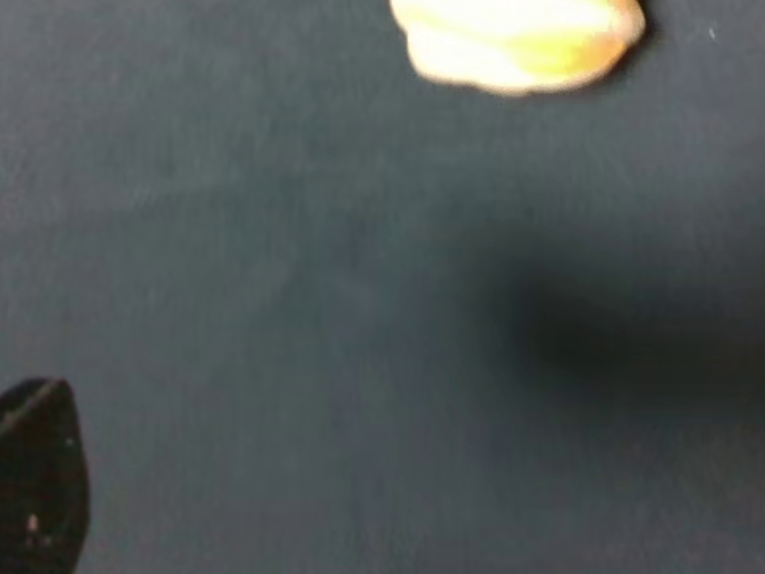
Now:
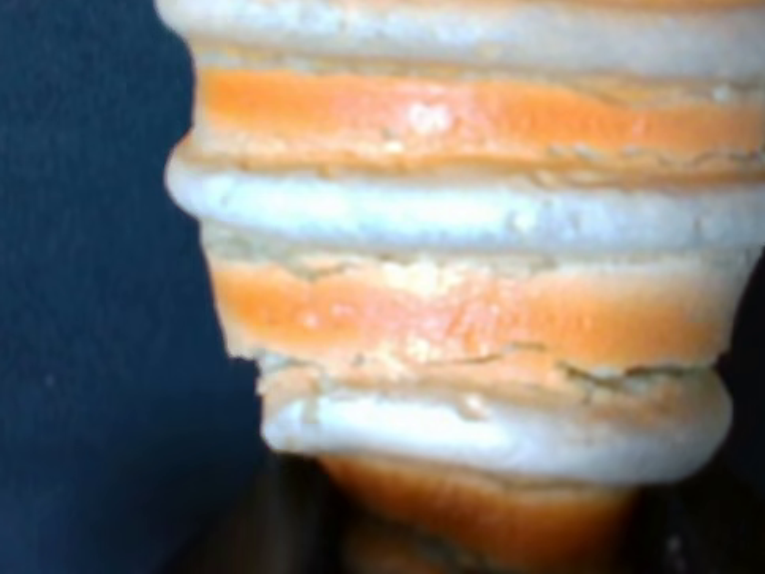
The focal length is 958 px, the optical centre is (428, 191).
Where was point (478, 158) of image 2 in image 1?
out of view
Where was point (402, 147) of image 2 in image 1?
out of view
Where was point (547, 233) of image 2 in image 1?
out of view
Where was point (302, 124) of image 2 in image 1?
out of view
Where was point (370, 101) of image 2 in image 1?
out of view
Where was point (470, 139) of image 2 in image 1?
out of view
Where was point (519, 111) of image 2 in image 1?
out of view
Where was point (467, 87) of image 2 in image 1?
out of view
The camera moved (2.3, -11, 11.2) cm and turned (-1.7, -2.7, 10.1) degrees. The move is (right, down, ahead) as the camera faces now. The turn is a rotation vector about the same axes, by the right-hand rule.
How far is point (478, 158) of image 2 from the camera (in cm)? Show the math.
Match in image 1: out of view, so can't triangulate
Depth by eye ≈ 8.2 cm
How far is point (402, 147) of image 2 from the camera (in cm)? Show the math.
Match in image 1: out of view, so can't triangulate
Depth by eye ≈ 8.2 cm
